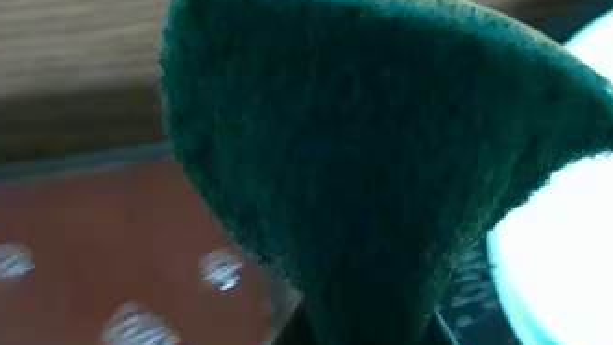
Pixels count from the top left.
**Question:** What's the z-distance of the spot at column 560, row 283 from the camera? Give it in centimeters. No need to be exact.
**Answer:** 25 cm

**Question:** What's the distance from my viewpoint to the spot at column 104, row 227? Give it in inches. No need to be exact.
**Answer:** 10 in

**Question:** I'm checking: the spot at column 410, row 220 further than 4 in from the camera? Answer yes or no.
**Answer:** No

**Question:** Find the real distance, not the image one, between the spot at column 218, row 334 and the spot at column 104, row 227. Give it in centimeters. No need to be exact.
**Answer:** 7 cm

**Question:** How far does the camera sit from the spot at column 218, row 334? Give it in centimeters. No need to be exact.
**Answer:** 27 cm

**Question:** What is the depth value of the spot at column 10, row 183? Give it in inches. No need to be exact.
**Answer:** 10 in

